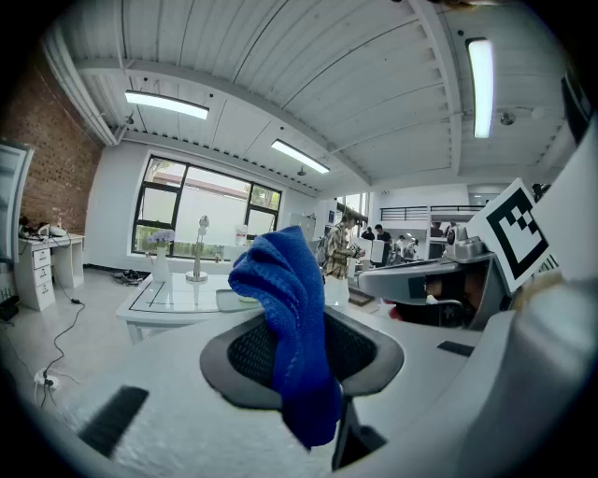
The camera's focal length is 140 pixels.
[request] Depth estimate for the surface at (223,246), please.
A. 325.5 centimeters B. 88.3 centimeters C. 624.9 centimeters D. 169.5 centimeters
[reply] A
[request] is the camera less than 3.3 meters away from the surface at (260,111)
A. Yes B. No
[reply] A
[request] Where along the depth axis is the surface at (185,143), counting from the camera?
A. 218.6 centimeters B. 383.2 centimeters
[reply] A
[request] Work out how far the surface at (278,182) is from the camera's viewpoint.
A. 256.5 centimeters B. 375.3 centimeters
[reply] B
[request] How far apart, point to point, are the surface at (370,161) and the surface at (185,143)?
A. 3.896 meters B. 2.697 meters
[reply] A
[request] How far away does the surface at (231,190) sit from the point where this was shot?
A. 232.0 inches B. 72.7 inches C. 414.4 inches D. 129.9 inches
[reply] D
